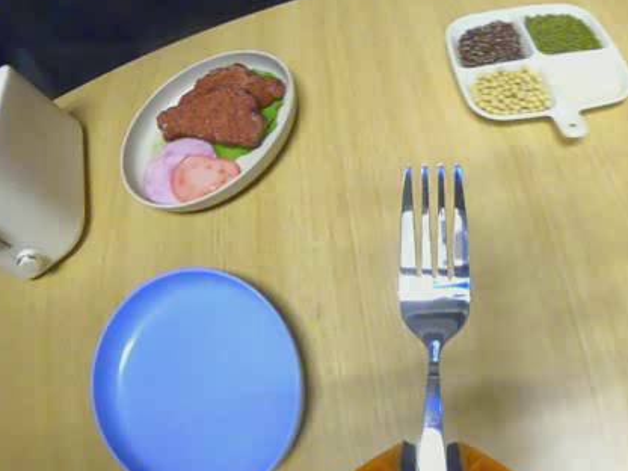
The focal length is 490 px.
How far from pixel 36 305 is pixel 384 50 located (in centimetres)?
50.7

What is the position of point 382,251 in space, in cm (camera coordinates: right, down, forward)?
(5.3, 1.4, 37.9)

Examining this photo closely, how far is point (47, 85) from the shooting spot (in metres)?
0.843

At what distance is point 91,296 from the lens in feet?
1.577

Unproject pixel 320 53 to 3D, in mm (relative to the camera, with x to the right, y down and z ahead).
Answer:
(-1, -229, 516)

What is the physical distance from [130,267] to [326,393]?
250 mm

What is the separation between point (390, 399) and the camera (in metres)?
0.327

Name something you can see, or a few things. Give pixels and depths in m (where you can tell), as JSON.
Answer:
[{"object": "wooden table", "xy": [603, 230], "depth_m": 0.319}, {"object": "blue plate", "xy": [198, 382], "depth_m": 0.382}, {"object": "fork", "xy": [434, 269]}, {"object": "white toaster", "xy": [8, 172]}]

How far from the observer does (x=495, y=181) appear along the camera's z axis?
0.370m

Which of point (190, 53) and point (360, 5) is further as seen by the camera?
point (190, 53)

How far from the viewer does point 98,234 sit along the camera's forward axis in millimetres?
515

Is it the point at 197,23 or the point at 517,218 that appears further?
the point at 197,23

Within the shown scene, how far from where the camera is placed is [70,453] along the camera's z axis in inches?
16.38

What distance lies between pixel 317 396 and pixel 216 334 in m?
0.102

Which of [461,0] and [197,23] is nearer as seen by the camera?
[461,0]

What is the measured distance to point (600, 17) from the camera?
0.412m

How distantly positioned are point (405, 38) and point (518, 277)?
0.321 meters

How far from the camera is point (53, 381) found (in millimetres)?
459
